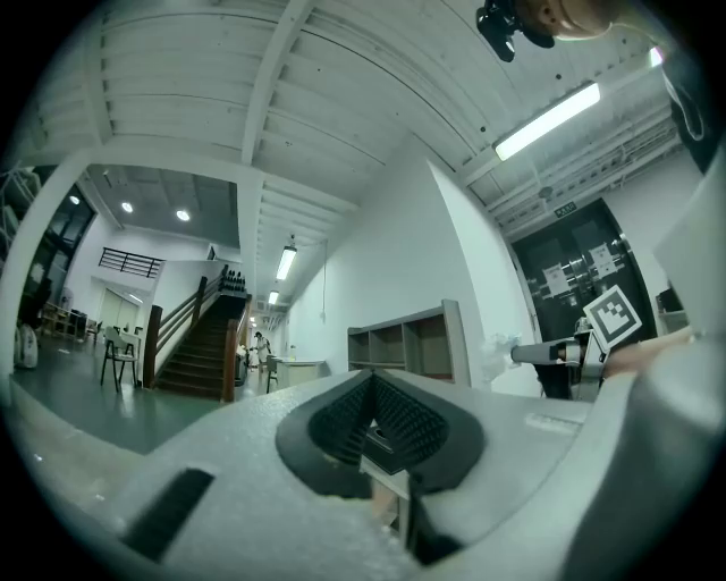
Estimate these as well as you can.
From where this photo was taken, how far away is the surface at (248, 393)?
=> Roughly 2.51 m.
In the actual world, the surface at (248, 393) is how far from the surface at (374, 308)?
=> It comes to 3.10 m.
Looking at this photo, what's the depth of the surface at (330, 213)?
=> The depth is 2.21 m.
